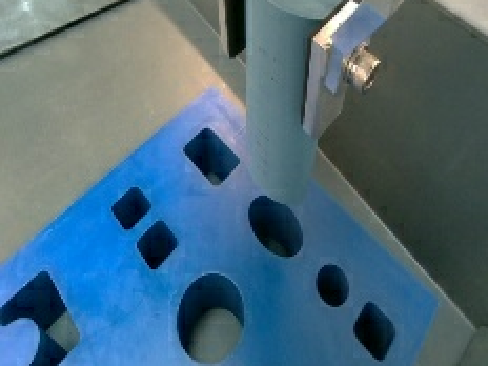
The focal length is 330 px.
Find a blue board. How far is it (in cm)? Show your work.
Pixel: (177, 232)
Endpoints: (22, 249), (383, 249)
Size in pixels = 383 - 22 = 361 px
Real size ≈ 25.6 cm
Distance = focal length × real size / size in pixels = 330 × 25.6 / 361 = 23.4 cm
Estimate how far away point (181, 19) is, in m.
0.45
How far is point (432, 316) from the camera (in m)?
0.22
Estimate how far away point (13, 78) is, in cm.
38.1
